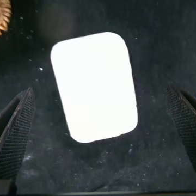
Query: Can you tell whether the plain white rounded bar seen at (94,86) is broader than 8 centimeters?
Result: No
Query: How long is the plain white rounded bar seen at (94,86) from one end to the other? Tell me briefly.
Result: Maybe 8.6 centimeters.
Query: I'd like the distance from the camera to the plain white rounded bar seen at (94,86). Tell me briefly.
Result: 14.0 centimeters.
